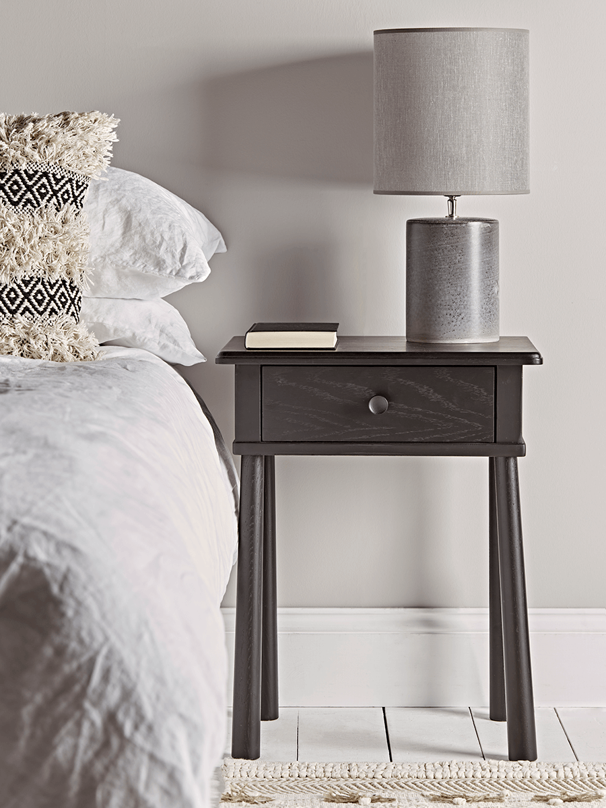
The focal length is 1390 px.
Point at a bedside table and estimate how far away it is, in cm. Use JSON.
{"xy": [380, 424], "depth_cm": 214.1}
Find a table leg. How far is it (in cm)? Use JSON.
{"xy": [248, 613], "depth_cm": 217.8}
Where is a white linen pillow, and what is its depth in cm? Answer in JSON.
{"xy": [145, 238], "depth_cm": 217.5}
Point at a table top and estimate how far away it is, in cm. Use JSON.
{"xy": [389, 352], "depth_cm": 213.0}
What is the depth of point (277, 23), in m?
2.388
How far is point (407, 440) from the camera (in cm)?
214.3
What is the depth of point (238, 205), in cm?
243.7
